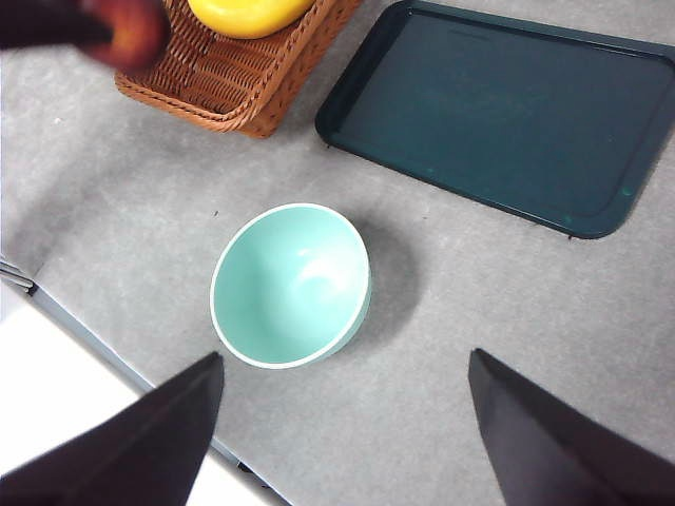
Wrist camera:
[request] How much farther forward along the tool axis is the dark tray near (542, 121) than the fingertips, in cm?
[reply] 27.1
[request] Give the along-axis distance from the fingertip plane to the basket near (224, 83). Measure in cm.
[reply] 41.7
[request] Determine, in the wrist camera frame, whether the TCP must shift up or down to point straight at the dark tray near (542, 121).
[reply] up
